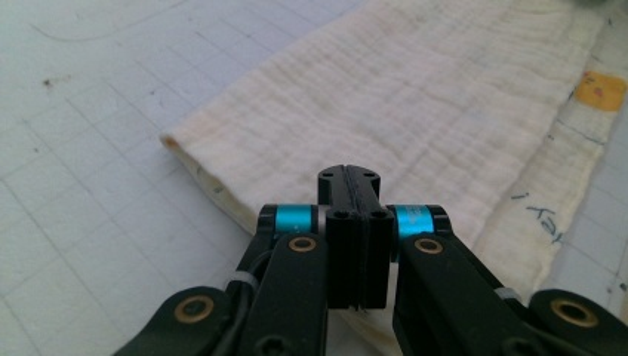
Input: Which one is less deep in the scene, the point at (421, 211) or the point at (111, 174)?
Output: point at (421, 211)
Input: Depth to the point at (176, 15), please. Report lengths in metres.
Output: 0.20
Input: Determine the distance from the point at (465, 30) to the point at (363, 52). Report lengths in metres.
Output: 0.08
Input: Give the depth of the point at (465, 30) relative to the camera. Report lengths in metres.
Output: 0.22
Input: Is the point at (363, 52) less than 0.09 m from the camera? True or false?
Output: false
